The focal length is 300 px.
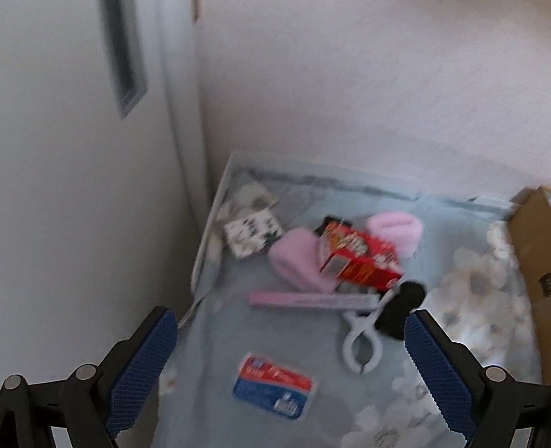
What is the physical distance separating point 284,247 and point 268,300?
2.44 inches

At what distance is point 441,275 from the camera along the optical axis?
33.5 cm

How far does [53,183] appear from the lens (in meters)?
0.154

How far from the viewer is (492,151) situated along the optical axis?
305mm

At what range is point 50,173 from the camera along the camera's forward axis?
15.0 cm

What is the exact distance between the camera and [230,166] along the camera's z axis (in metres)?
0.384

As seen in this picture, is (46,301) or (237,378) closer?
(46,301)

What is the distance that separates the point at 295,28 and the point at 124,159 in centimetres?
20.6

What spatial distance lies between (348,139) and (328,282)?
174 mm

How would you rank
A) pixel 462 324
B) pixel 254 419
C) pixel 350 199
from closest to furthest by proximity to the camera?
pixel 254 419 → pixel 462 324 → pixel 350 199

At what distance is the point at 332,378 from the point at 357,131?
27.5 cm

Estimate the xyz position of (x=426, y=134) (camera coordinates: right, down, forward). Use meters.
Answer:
(0.180, -0.112, 0.315)

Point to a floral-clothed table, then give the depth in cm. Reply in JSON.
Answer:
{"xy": [369, 417], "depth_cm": 23.1}

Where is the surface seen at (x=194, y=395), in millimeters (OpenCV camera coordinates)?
(-77, 157, 236)

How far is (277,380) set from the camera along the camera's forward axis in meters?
0.249

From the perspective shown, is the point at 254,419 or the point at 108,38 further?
the point at 254,419

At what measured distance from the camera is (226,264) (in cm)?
32.4

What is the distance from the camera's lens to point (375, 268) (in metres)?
0.281
